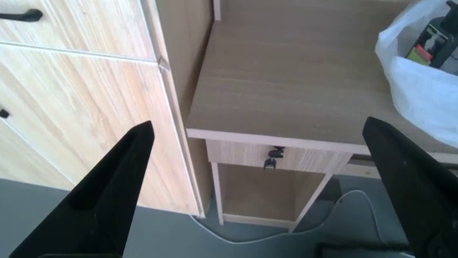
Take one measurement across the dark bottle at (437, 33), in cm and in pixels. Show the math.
Real span ≈ 6.5 cm
Edges: (427, 26), (457, 46)
Apparent span = √((457 − 427)² + (46 − 26)²) = 36 px
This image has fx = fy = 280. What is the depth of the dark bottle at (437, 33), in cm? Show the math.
Depth = focal length × real span / apparent span = 280 × 6.5 / 36 = 50.6 cm
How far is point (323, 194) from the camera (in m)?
1.184
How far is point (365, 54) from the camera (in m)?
0.621
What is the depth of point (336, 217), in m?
1.128
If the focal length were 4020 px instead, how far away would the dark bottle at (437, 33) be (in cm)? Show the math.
Depth = focal length × real span / apparent span = 4020 × 6.5 / 36 = 725.8 cm
